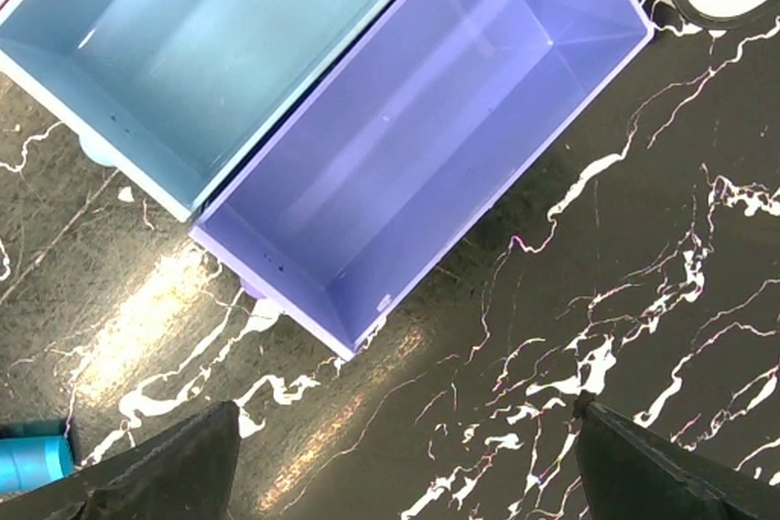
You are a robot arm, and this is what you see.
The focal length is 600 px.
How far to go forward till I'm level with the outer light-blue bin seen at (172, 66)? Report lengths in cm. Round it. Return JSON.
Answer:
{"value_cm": 16}
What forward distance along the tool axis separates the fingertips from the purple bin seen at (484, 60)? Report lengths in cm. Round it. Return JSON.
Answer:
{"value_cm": 19}
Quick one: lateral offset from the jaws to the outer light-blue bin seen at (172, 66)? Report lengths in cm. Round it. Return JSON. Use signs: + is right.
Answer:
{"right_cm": -10}
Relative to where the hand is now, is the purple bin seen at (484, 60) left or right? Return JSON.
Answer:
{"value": "right"}
